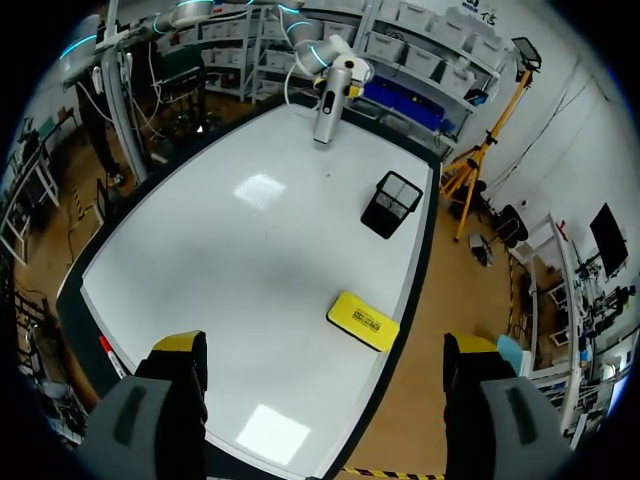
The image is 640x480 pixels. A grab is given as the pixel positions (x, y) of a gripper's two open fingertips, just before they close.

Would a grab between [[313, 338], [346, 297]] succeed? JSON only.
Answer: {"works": false, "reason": "finger_hits_object"}

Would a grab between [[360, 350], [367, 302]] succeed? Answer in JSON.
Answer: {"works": true}

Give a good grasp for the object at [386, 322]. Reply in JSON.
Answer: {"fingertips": [[349, 344], [372, 305]]}

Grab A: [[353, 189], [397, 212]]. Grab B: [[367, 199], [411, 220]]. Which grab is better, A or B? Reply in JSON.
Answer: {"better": "B", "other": "slips"}

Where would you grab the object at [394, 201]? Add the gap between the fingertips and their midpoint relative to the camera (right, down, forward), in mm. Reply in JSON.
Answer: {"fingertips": [[375, 186], [413, 213]], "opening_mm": 90, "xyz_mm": [131, -85, 377]}

